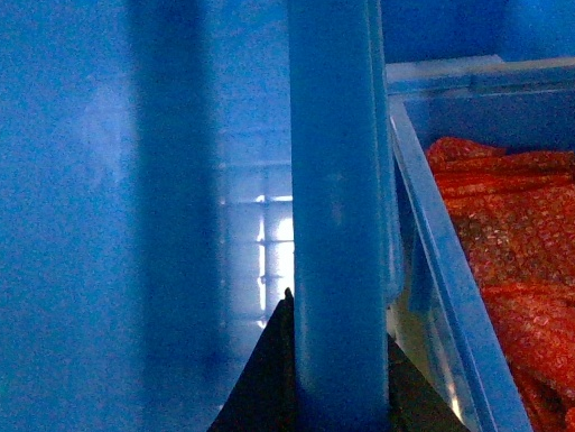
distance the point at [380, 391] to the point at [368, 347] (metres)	0.009
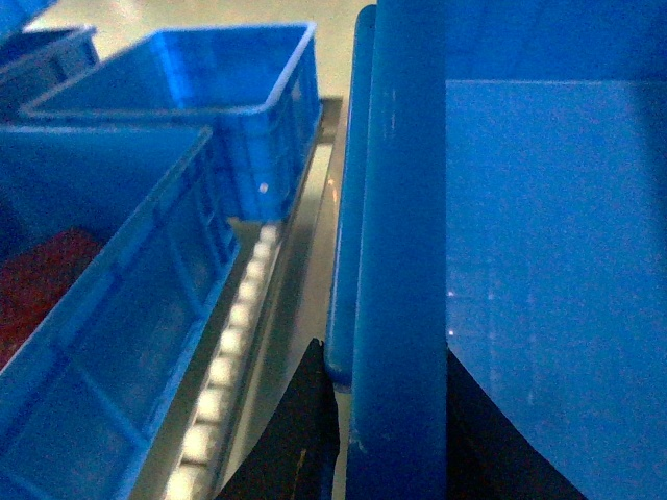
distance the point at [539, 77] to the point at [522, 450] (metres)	0.264
